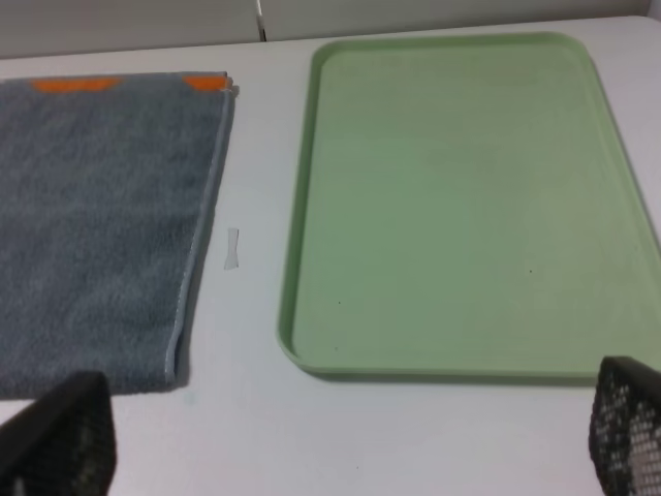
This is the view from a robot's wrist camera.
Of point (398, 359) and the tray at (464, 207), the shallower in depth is point (398, 359).
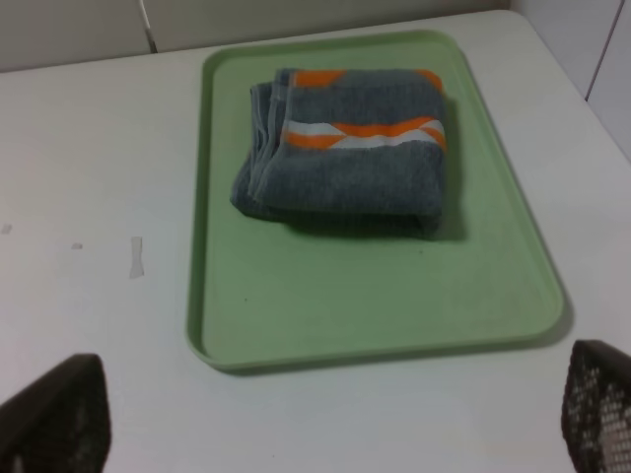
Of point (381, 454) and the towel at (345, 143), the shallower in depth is point (381, 454).
